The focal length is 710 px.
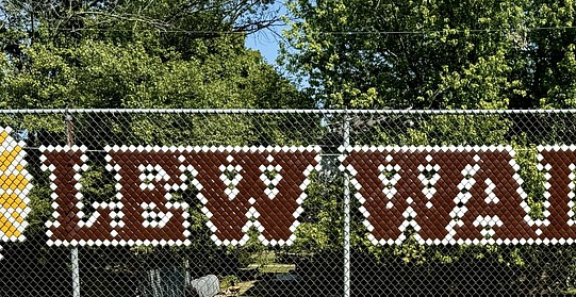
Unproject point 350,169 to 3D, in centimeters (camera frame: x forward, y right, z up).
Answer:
(612, 55, -19)

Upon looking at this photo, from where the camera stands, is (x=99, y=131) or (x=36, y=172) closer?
(x=36, y=172)

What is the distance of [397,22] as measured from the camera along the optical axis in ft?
31.3

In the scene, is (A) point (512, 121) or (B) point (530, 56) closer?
(A) point (512, 121)

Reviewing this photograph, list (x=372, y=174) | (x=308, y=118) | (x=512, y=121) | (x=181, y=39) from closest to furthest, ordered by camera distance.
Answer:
(x=372, y=174) → (x=512, y=121) → (x=308, y=118) → (x=181, y=39)

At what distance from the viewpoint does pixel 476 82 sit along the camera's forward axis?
8538 millimetres

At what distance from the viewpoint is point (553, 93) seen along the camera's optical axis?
881 cm

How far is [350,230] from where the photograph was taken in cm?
640

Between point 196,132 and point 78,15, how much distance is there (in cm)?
335

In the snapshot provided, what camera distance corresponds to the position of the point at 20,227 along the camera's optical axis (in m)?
6.50

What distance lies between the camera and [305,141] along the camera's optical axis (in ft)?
26.9

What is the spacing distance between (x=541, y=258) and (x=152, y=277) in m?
5.08

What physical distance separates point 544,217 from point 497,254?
1132 mm

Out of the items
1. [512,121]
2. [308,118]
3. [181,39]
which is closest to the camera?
[512,121]

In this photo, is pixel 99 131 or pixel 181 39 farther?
pixel 181 39

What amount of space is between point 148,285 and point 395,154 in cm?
472

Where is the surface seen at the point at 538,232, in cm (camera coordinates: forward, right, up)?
(588, 217, -72)

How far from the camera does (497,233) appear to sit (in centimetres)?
595

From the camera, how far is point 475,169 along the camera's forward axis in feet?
19.7

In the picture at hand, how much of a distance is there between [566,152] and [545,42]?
12.2 feet

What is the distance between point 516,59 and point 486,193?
3.65 m

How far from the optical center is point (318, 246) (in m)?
6.69

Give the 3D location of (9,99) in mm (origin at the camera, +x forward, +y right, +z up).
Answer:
(9421, -3440, 584)
